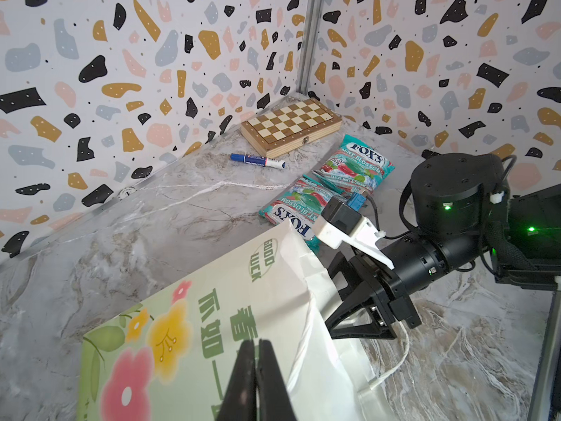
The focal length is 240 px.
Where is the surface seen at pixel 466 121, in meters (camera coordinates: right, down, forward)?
(0.439, -0.197, 0.612)

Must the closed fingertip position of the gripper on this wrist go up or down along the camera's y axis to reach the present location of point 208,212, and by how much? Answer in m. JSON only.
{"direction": "up", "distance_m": 0.050}

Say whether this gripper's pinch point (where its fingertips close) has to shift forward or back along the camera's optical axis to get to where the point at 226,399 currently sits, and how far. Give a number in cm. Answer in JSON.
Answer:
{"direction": "back", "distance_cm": 2.8}

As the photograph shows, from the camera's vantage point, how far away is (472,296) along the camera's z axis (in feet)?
1.412

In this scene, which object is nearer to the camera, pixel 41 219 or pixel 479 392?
pixel 479 392

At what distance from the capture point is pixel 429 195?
22.9 cm

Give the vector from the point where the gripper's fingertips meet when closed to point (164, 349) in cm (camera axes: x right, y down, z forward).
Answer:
(-9.5, 6.1, 10.3)

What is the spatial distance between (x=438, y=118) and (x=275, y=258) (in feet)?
2.112

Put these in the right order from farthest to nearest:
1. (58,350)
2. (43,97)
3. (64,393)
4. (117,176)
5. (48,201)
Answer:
1. (117,176)
2. (48,201)
3. (43,97)
4. (58,350)
5. (64,393)

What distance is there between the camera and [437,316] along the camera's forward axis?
15.82 inches

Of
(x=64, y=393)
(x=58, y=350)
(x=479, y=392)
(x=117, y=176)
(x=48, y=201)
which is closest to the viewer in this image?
(x=64, y=393)

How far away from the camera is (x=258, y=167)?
55.8 cm

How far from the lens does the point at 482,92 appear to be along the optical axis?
1.869ft

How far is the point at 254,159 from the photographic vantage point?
1.803 feet

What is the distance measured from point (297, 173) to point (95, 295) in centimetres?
44.9

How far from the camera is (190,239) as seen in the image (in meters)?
0.428

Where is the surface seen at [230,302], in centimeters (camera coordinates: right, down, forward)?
(-4.3, 7.3, 19.3)

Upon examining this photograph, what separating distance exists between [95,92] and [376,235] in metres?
0.472

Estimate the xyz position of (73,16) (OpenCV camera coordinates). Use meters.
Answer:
(-0.287, -0.250, 0.310)

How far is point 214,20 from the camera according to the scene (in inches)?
18.66

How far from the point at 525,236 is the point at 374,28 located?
58.3 centimetres

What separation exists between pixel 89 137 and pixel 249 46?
0.400 m

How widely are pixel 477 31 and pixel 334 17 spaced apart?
0.315 meters

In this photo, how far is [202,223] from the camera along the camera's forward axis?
1.482 feet

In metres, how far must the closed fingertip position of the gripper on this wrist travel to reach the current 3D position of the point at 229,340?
0.091

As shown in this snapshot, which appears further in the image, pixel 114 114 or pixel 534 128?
pixel 534 128

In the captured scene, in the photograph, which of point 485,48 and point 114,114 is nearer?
point 114,114
